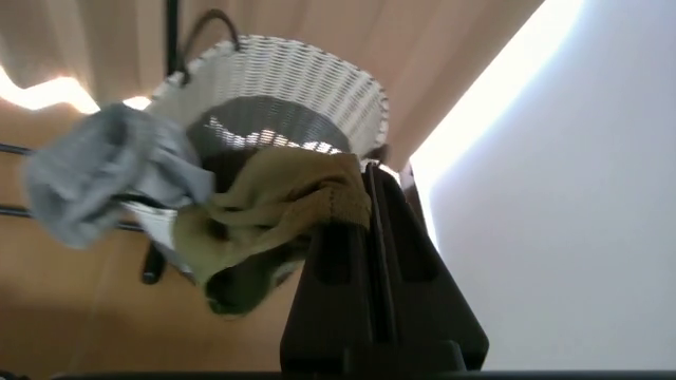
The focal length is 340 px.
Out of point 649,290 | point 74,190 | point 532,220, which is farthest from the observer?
point 532,220

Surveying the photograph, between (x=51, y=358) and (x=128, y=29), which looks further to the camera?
(x=128, y=29)

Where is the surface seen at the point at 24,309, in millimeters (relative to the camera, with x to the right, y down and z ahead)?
(-554, 210, 604)

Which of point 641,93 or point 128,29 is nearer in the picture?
point 641,93

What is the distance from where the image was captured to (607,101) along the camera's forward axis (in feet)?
2.05

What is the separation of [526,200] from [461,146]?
24.2 cm

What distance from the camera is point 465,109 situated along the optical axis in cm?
91.4

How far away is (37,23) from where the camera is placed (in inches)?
28.50

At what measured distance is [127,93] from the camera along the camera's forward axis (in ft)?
2.90

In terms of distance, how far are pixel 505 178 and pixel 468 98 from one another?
0.24m

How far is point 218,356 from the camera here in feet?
2.24

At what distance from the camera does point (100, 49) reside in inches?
30.74

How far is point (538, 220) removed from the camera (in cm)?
71.6

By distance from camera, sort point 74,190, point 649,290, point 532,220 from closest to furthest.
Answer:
point 74,190, point 649,290, point 532,220

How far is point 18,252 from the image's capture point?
639 mm

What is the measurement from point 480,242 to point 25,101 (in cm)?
112.6

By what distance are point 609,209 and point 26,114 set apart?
48.07 inches

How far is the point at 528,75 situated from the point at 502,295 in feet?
1.63

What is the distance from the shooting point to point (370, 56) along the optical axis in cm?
90.7

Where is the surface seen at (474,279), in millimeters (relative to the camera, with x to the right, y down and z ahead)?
(337, 214, 835)

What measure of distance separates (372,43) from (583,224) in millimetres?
626

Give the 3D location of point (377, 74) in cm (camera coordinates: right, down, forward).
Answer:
(11.1, -31.6, 92.9)

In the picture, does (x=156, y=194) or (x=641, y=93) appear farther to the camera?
(x=641, y=93)
